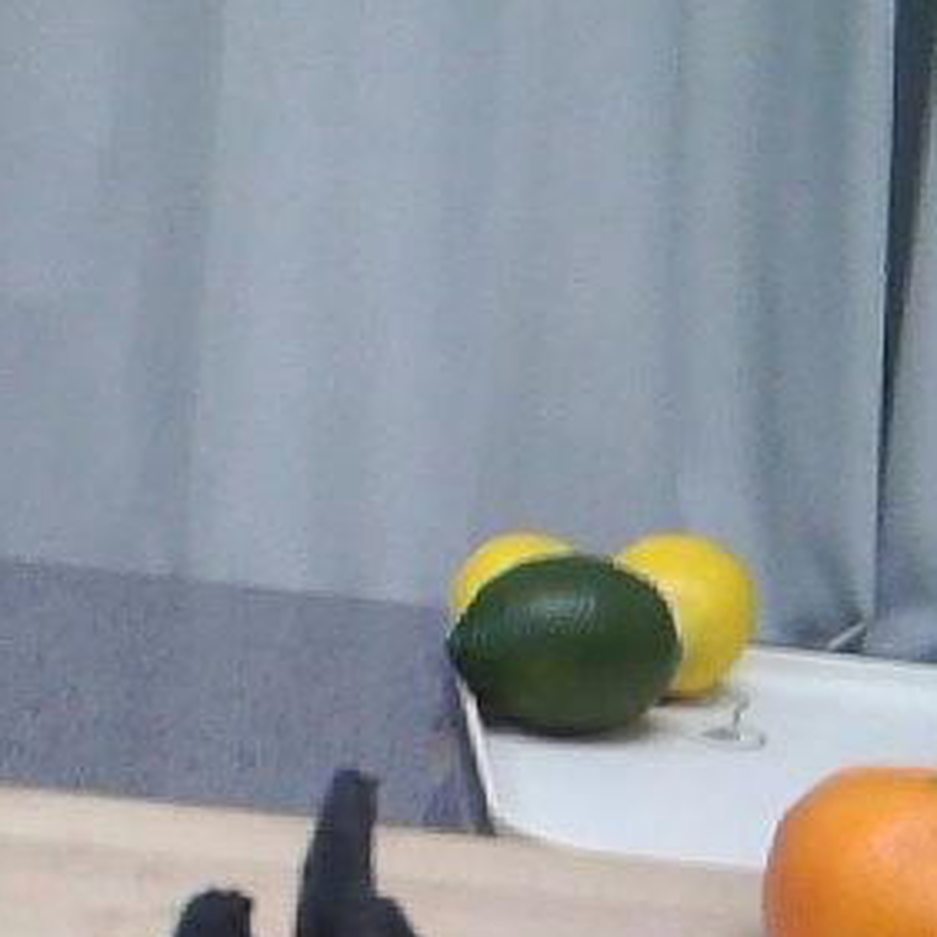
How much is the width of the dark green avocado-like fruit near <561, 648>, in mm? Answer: 76 mm
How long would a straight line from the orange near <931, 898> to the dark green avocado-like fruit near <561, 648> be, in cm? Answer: 24.1 cm
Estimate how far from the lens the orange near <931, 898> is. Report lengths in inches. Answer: 14.3 in
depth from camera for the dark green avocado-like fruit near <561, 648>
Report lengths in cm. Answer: 59.3 cm
